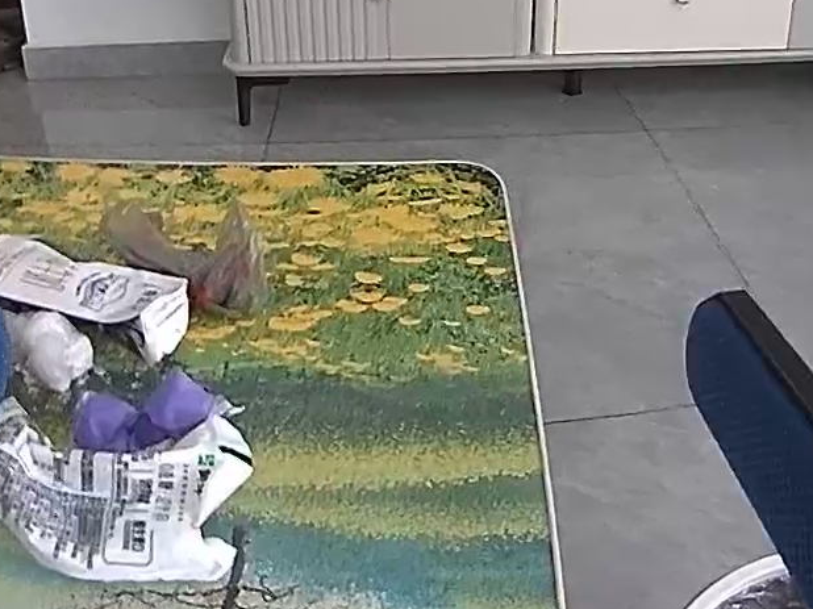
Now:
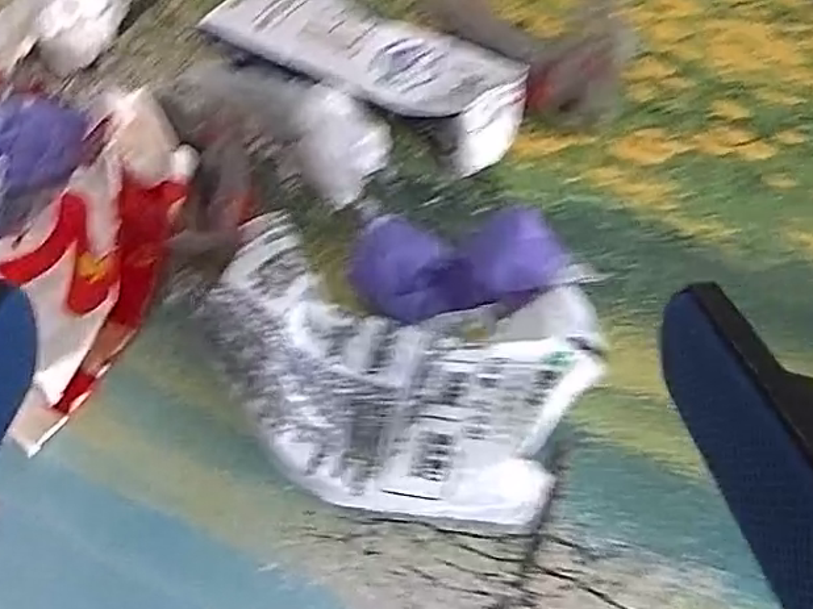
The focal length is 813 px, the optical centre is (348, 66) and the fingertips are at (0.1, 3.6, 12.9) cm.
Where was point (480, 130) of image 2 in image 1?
[156, 327]
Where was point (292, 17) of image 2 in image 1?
[16, 268]
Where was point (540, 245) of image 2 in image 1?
[194, 393]
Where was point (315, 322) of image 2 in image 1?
[40, 459]
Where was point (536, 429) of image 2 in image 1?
[204, 510]
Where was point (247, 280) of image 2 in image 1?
out of view
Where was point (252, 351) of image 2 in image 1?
[2, 479]
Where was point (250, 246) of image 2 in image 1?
out of view
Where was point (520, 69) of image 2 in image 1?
[181, 280]
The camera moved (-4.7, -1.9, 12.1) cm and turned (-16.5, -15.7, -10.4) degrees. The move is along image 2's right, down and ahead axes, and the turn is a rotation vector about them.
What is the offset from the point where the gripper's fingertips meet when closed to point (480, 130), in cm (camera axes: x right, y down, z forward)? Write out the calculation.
Match in image 1: (156, 327)
Lens distortion: too large to triangulate
Depth by eye ≈ 30.4 cm
Right of the camera = (x − centre x) × depth / focal length = (480 − 348) × 30.4 / 813 = 4.9 cm
Down from the camera = (y − centre y) × depth / focal length = (130 − 66) × 30.4 / 813 = 2.4 cm
From the fingertips = (right, down, depth) − fingertips = (4.9, 2.4, 30.4) − (0.1, 3.6, 12.9) = (4.8, -1.2, 17.5) cm
Is that point where the fingertips would close? no
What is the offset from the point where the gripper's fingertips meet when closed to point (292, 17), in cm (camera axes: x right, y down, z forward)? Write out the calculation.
Match in image 1: (16, 268)
Lens distortion: too large to triangulate
Depth by eye ≈ 34.9 cm
Right of the camera = (x − centre x) × depth / focal length = (292 − 348) × 34.9 / 813 = -2.4 cm
Down from the camera = (y − centre y) × depth / focal length = (17 − 66) × 34.9 / 813 = -2.1 cm
From the fingertips = (right, down, depth) − fingertips = (-2.4, -2.1, 34.9) − (0.1, 3.6, 12.9) = (-2.5, -5.7, 22.0) cm
Is that point where the fingertips would close? no
